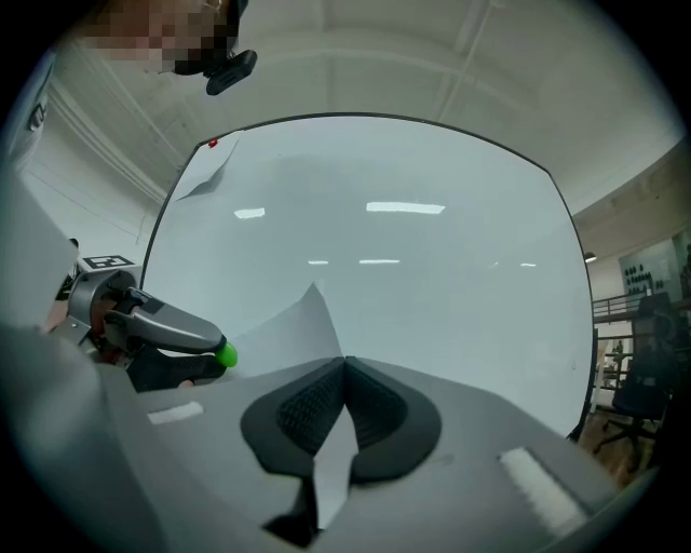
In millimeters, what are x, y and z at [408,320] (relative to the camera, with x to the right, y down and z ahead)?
(75, 54, 186)

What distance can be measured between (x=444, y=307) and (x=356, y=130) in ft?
1.207

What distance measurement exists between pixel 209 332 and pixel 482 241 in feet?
1.168

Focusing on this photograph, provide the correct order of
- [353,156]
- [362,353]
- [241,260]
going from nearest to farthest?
[362,353] < [241,260] < [353,156]

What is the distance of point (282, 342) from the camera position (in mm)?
181

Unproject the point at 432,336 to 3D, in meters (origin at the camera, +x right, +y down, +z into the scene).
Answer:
(0.106, 0.075, 0.180)

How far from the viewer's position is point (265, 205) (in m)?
0.228

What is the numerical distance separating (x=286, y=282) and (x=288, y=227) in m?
0.079

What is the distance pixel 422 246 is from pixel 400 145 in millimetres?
221

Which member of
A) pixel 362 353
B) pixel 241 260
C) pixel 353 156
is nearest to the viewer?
pixel 362 353

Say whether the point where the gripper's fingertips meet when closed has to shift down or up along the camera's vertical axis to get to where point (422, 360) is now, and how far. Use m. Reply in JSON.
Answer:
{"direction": "down", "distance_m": 0.050}

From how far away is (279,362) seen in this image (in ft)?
0.572

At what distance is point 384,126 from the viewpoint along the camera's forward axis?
0.912ft

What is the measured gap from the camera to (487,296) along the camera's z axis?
0.624 feet

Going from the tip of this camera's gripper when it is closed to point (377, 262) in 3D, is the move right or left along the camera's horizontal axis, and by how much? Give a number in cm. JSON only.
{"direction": "right", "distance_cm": 4.7}

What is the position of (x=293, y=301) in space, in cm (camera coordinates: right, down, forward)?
(-6.4, 3.3, 19.3)

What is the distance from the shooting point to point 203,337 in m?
0.100

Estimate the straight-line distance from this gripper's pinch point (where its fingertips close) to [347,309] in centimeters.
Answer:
8.5

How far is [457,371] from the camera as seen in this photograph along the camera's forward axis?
168 mm

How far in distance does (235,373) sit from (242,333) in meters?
0.054

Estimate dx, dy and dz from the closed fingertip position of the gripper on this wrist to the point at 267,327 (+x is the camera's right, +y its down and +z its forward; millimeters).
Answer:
(-90, 12, 79)

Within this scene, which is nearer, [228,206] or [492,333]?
[492,333]

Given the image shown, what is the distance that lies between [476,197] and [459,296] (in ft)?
0.633

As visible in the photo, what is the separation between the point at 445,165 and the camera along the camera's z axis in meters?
0.248

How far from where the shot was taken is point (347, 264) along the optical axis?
0.203m

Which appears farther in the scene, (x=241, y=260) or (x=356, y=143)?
(x=356, y=143)

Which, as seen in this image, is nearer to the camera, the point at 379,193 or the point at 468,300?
the point at 468,300
